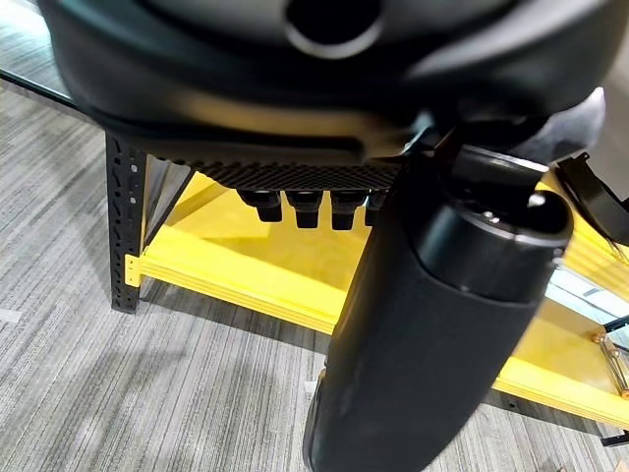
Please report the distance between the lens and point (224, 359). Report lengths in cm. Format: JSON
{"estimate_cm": 66.8}
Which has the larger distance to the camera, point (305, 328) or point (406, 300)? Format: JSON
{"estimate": "point (305, 328)"}
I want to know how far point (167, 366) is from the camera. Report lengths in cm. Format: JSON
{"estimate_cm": 60.7}
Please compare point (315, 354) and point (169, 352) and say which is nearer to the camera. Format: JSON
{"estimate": "point (169, 352)"}
